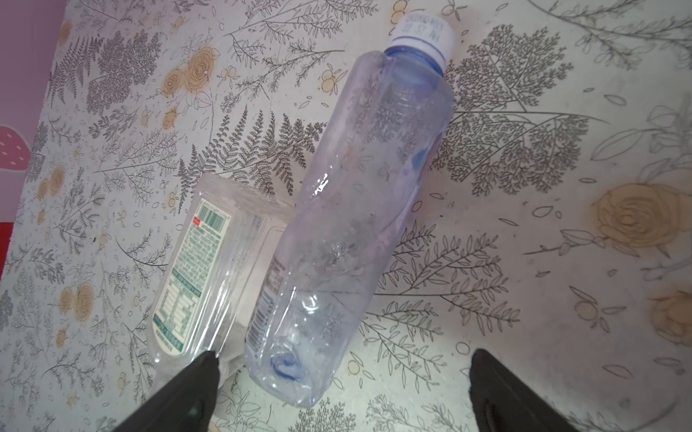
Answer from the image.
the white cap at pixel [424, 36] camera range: 12.2 cm.
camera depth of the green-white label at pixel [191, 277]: 13.7 cm.
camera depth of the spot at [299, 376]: 11.9 cm.
